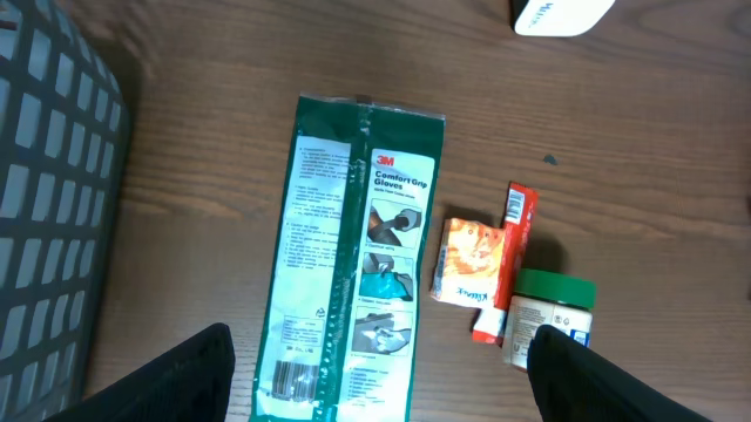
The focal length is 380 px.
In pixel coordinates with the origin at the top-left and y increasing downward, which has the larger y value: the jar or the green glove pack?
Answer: the green glove pack
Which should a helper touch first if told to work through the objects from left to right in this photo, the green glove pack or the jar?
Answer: the green glove pack
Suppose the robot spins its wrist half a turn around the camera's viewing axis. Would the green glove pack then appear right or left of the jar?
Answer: right
